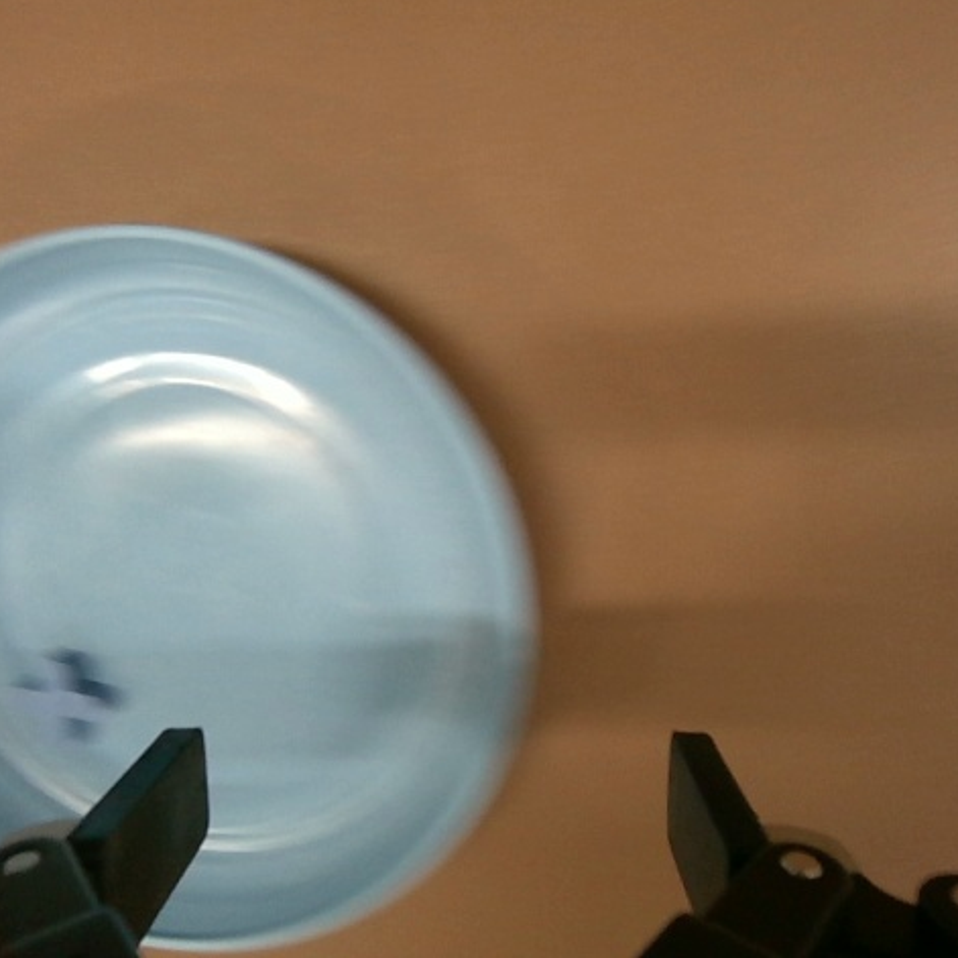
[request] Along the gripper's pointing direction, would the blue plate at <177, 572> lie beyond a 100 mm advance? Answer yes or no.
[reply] no
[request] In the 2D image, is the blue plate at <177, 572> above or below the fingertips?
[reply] above
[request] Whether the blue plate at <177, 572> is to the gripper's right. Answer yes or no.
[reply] no
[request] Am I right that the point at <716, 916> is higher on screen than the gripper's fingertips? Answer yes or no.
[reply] no
